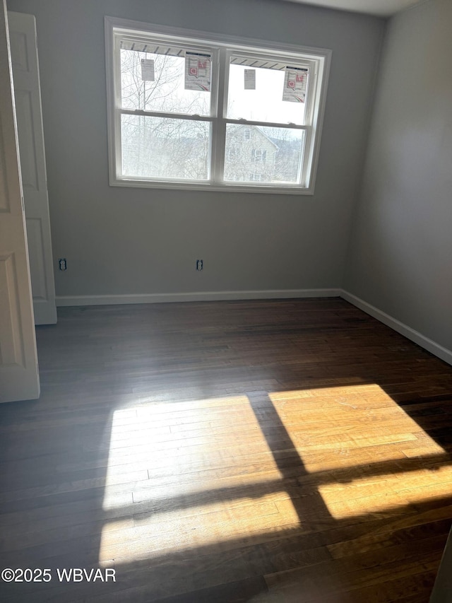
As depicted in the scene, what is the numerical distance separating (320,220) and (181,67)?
2060 millimetres

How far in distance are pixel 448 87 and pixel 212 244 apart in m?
2.44

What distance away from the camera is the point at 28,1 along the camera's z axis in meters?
3.13

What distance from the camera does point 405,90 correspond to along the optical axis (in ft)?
12.0

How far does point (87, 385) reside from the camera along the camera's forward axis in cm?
253

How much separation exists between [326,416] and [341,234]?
8.67 ft

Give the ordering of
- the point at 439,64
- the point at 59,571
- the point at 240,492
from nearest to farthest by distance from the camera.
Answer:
1. the point at 59,571
2. the point at 240,492
3. the point at 439,64

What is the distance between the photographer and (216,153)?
3.89 meters

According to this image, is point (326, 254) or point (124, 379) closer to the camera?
point (124, 379)

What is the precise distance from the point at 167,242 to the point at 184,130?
3.53ft

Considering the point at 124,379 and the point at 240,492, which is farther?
the point at 124,379

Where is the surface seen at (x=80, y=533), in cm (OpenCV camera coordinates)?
(-56, 90, 152)

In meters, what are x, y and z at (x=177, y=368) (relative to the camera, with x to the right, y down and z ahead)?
(-0.34, 0.48, 2.81)

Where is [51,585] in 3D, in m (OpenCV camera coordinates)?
(-0.59, 0.97, 1.34)

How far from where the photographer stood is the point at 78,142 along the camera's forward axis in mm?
3539

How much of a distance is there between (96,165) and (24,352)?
2056 millimetres

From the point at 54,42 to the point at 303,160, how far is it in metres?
2.50

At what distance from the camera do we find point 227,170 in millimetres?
3996

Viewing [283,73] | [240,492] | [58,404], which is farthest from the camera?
[283,73]

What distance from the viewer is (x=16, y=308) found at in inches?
86.0

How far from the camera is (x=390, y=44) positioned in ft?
12.6

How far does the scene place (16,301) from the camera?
2.18 metres

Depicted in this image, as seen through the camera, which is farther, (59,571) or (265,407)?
(265,407)
